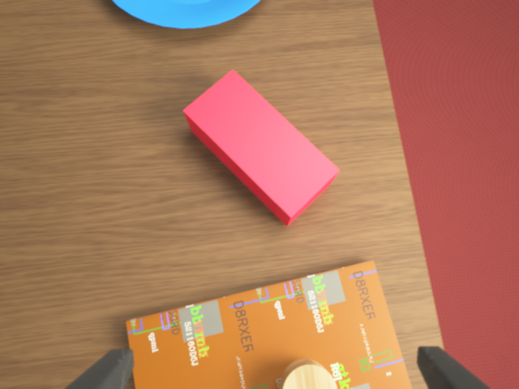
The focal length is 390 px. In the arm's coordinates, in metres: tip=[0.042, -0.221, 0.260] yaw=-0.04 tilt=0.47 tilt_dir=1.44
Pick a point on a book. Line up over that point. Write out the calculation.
Book: at (274, 336)
Where the gripper would land: (262, 318)
Gap right in the image ≈ 0.010 m
Gap up in the image ≈ -0.014 m
Image right, in the arm's axes = (cos(yaw), sin(yaw)) = (cos(-0.04), sin(-0.04)) = (0.999, -0.040)
Image up, in the arm's axes = (-sin(yaw), cos(yaw)) = (0.040, 0.999)
Move = gap right × image right + gap up × image up = 0.010 × (0.999, -0.040) + (-0.014) × (0.040, 0.999) = (0.009, -0.014) m
New position = tip + move = (0.042, -0.221) + (0.009, -0.014) = (0.051, -0.235) m
Length of the move = √(0.009² + (-0.014)²) = 0.017 m
Lined up before the move (within 0.02 m)? 0.017 < 0.02, so yes
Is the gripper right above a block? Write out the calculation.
Block: at (260, 147)
Where the gripper would land: (262, 318)
Gap right in the image ≈ -0.002 m
Gap up in the image ≈ 0.135 m
Image right, in the arm's axes = (cos(yaw), sin(yaw)) = (cos(-0.04), sin(-0.04)) = (0.999, -0.040)
Image up, in the arm's axes = (-sin(yaw), cos(yaw)) = (0.040, 0.999)
Move = gap right × image right + gap up × image up = -0.002 × (0.999, -0.040) + 0.135 × (0.040, 0.999) = (0.003, 0.135) m
New position = tip + move = (0.042, -0.221) + (0.003, 0.135) = (0.045, -0.086) m
Length of the move = √(0.003² + 0.135²) = 0.135 m
Lined up (within 0.02 m)? 0.135 ≥ 0.02, so no
